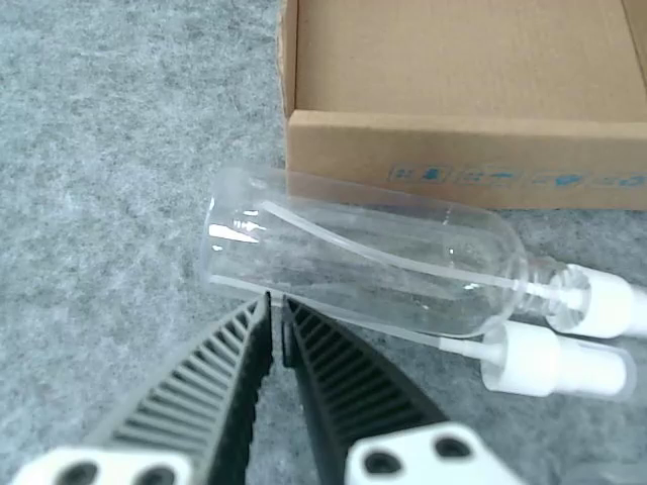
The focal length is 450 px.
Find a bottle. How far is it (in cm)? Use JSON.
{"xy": [376, 257], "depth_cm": 15.1}
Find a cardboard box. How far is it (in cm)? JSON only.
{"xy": [499, 103], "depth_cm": 18.8}
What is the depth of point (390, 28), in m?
0.199
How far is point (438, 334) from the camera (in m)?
0.153
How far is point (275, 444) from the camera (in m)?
0.142
